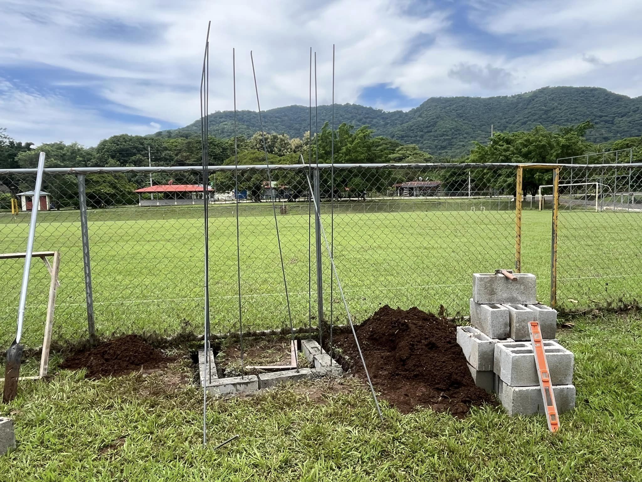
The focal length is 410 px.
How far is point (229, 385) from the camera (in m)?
3.086
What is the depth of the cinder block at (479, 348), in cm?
293.6
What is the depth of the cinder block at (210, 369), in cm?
337.5
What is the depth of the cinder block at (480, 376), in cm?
297.3
